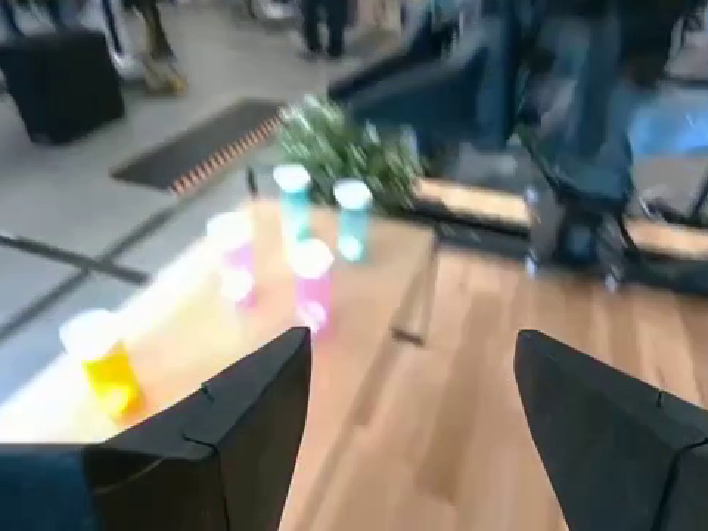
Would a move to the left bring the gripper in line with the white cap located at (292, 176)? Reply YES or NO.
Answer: YES
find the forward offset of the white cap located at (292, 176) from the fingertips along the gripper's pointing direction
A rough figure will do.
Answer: Approximately 32 centimeters.
